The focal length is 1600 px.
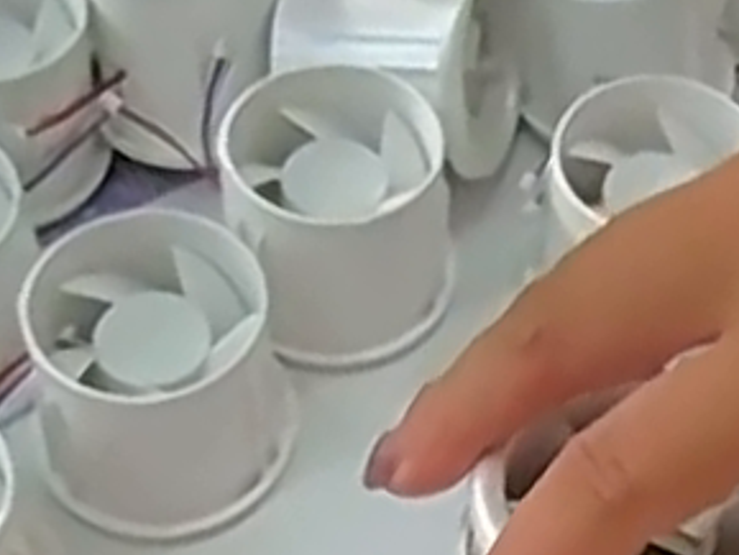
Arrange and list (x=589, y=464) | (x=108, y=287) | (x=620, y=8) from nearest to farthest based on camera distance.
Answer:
1. (x=589, y=464)
2. (x=108, y=287)
3. (x=620, y=8)

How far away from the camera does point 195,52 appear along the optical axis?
0.395m

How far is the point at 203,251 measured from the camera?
36.0 cm

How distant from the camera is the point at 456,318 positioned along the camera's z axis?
0.396m

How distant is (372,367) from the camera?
0.388 m

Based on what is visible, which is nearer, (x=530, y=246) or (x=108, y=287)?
(x=108, y=287)

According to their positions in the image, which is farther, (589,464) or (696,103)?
(696,103)

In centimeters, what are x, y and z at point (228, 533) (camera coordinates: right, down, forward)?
(-3.1, 5.7, 36.2)

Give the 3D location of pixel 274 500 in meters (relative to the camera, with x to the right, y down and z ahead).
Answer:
(-0.021, 0.051, 0.367)

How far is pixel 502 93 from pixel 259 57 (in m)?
0.068

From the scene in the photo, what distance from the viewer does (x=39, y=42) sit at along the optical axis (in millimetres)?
407

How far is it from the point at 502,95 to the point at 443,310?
0.065 meters

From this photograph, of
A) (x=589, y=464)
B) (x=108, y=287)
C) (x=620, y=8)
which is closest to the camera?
(x=589, y=464)

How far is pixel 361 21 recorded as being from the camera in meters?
0.391

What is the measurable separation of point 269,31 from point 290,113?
0.086 feet

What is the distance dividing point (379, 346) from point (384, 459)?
10.0 cm

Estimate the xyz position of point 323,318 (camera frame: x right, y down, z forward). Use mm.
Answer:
(-11, 10, 375)

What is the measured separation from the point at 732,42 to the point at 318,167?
0.454ft

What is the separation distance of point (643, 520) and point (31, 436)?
17.0 cm

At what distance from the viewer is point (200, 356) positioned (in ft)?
1.139

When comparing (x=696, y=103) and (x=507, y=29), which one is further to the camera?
(x=507, y=29)

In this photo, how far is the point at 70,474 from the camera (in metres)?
0.360

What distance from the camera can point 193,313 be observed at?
35.3 cm
